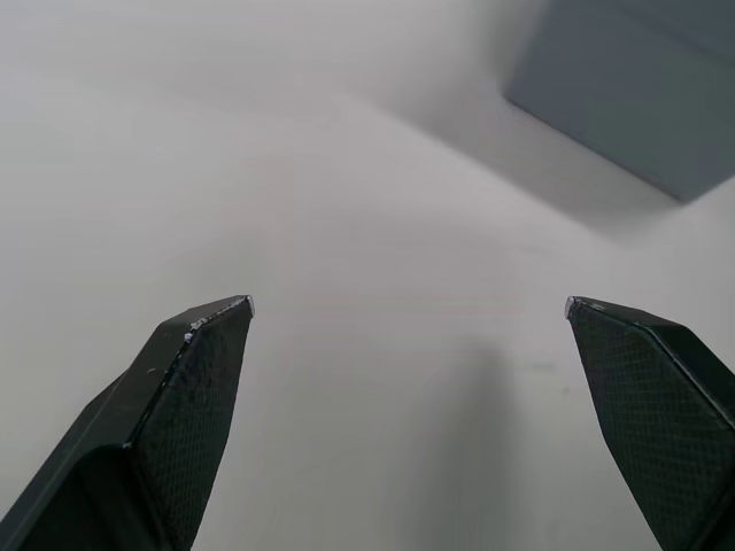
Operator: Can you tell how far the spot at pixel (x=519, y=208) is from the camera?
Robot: about 15.1 cm
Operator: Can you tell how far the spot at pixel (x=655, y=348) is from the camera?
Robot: about 6.9 cm
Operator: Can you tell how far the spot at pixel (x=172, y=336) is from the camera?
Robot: about 7.0 cm
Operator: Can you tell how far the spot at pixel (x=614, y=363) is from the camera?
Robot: about 8.1 cm
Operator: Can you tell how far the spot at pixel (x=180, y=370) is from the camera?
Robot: about 6.4 cm
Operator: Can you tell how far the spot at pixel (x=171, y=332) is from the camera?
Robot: about 7.1 cm
